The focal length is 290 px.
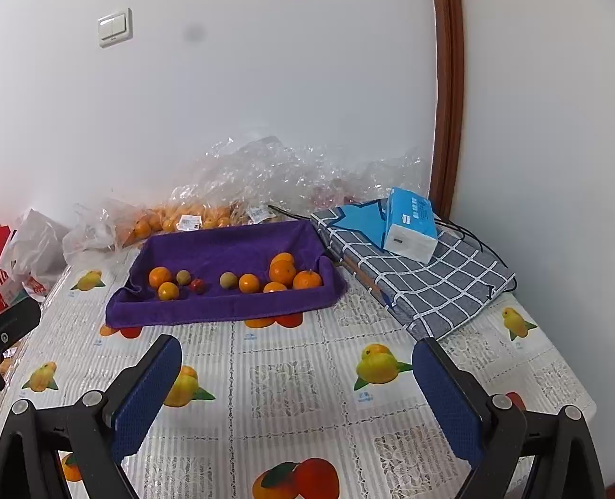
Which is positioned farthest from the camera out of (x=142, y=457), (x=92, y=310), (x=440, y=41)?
(x=440, y=41)

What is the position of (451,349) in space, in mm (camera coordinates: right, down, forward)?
(192, 130, 336)

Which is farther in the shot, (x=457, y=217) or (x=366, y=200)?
(x=457, y=217)

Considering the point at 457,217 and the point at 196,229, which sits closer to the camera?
the point at 196,229

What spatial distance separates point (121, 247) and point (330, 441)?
0.576 meters

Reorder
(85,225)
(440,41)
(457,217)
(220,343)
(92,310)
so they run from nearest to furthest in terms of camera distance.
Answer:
(220,343)
(92,310)
(85,225)
(440,41)
(457,217)

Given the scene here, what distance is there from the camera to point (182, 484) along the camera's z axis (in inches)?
7.73

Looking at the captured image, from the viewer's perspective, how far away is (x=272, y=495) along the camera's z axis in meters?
0.198

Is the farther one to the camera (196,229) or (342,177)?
(342,177)

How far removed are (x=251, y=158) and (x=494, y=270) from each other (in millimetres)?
555

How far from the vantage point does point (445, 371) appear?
0.283 ft

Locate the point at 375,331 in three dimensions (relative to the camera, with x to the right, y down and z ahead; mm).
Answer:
(92, 111, 377)

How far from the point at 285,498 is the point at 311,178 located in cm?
61.2

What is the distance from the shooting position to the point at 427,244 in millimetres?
461

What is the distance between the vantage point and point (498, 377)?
28.8cm

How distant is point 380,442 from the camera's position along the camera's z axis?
24.3 cm

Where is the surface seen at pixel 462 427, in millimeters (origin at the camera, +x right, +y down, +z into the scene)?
(47, 52, 66)

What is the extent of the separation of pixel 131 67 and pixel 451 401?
0.766 m

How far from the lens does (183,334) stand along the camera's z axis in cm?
37.3

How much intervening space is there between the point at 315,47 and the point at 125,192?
1.917 feet

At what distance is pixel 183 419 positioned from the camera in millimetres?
261

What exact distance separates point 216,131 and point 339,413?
61.2 centimetres

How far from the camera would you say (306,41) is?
1.750ft
